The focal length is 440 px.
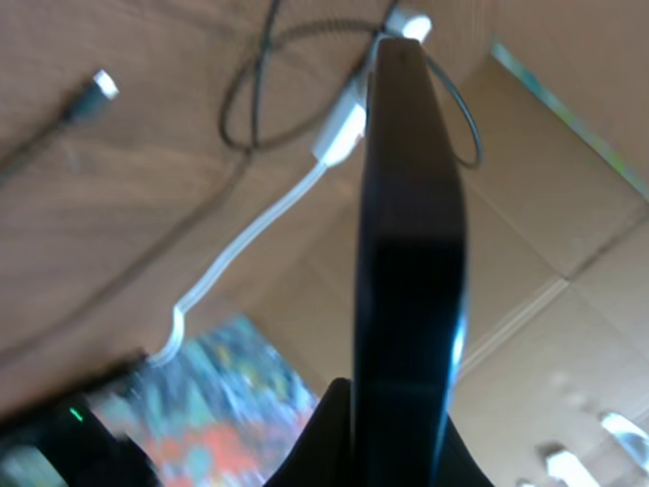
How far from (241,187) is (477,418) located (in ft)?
2.478

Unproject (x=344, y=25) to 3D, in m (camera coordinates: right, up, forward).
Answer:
(0.018, 0.190, 0.381)

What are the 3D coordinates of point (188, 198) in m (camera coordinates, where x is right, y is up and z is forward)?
(-0.126, 0.042, 0.422)

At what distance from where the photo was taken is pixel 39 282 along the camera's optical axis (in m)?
0.353

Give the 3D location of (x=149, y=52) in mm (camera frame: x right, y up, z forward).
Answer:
(-98, 108, 255)

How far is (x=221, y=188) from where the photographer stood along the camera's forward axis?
1.489 ft

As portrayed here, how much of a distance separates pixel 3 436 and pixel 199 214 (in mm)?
316

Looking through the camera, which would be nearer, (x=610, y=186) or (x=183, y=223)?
(x=183, y=223)

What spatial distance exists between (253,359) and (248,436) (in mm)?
206

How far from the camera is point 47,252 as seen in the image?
0.331 meters

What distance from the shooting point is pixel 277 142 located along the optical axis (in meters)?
0.470

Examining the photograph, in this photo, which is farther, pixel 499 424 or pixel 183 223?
pixel 499 424

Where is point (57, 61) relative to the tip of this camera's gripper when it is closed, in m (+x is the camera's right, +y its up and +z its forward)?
(-0.134, 0.121, 0.125)

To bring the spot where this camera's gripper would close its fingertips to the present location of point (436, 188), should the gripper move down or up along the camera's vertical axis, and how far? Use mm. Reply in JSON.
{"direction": "up", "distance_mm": 40}

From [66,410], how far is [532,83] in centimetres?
93.0

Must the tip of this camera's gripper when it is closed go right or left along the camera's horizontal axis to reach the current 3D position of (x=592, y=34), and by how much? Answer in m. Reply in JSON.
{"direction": "right", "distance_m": 0.324}

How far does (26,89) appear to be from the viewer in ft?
0.723

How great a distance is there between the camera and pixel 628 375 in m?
0.823

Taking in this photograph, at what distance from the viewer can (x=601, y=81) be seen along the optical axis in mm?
597

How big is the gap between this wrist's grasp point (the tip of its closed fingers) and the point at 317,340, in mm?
958

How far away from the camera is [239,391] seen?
1.123 metres

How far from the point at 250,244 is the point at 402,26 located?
37.6 centimetres

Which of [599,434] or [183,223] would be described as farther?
[599,434]

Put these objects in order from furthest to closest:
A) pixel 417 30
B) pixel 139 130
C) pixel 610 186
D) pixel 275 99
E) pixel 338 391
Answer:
pixel 610 186 > pixel 417 30 > pixel 275 99 > pixel 139 130 > pixel 338 391

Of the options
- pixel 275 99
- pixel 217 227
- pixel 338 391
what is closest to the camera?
pixel 338 391

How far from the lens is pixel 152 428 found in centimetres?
120.9

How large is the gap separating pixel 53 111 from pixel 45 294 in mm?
190
